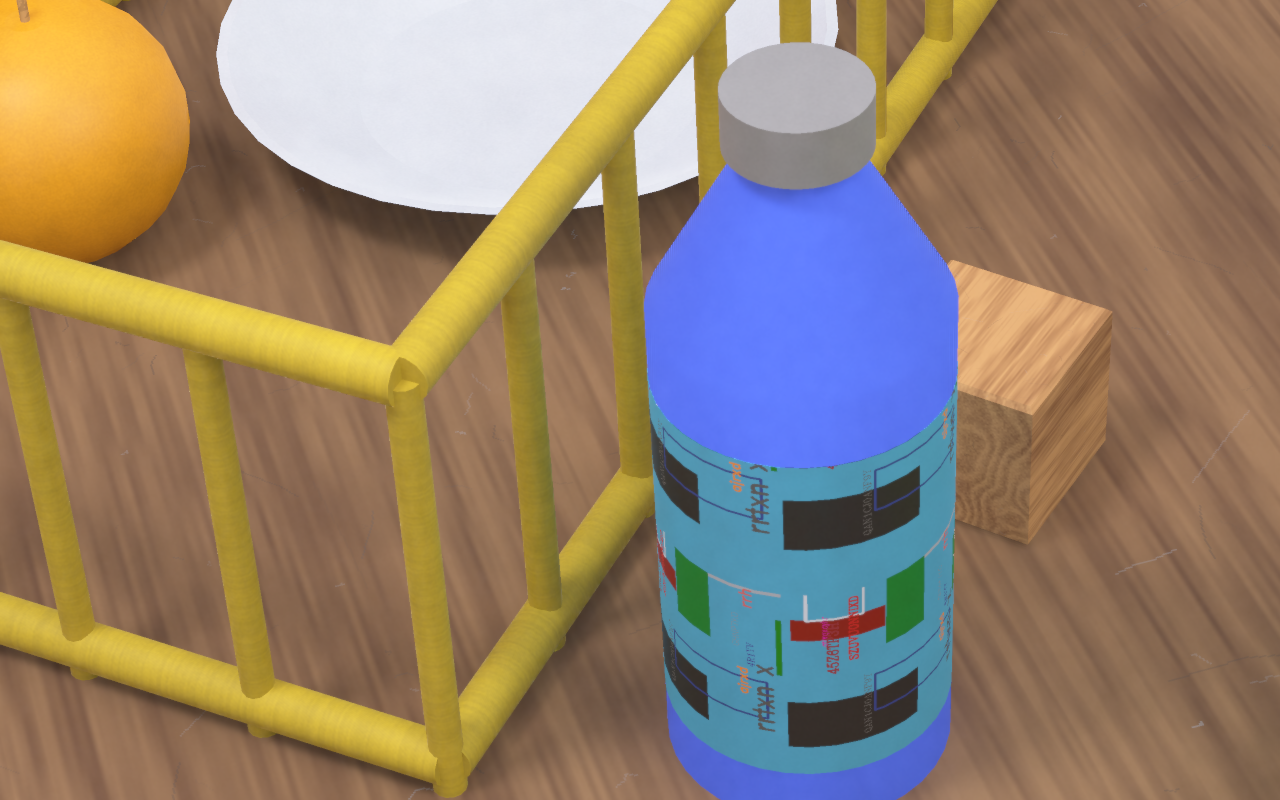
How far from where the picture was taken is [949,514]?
0.69 m

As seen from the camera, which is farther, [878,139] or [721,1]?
[878,139]

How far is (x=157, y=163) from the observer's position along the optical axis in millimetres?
859

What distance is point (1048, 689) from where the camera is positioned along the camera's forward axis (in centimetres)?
75.2

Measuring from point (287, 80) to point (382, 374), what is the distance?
0.28 meters

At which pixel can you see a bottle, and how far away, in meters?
[804, 451], 0.656 meters

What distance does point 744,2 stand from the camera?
94.4cm

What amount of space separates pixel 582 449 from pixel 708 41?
0.370ft

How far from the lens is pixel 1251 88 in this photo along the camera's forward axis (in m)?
0.92

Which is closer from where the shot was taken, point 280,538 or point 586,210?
point 280,538

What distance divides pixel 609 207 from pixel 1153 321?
17.4 centimetres

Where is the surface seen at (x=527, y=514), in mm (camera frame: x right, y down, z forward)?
(-25, 25, 741)

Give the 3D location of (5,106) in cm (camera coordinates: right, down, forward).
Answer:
(-15.8, -7.3, 84.0)

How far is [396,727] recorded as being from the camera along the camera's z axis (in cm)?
73.3

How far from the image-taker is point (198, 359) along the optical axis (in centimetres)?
68.1

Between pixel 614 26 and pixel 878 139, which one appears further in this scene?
pixel 614 26

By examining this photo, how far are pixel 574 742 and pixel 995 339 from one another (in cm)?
13.6

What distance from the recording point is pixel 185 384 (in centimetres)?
84.7
